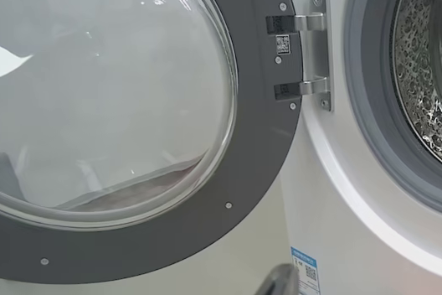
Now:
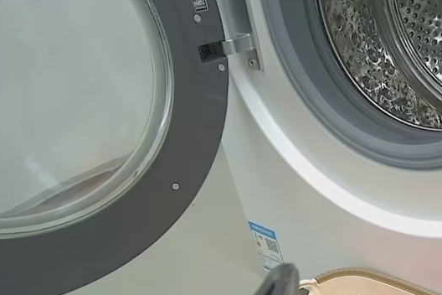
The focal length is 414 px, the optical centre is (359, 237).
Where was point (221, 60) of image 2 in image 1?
[295, 99]
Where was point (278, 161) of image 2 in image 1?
[332, 195]
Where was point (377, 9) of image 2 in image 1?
[434, 61]
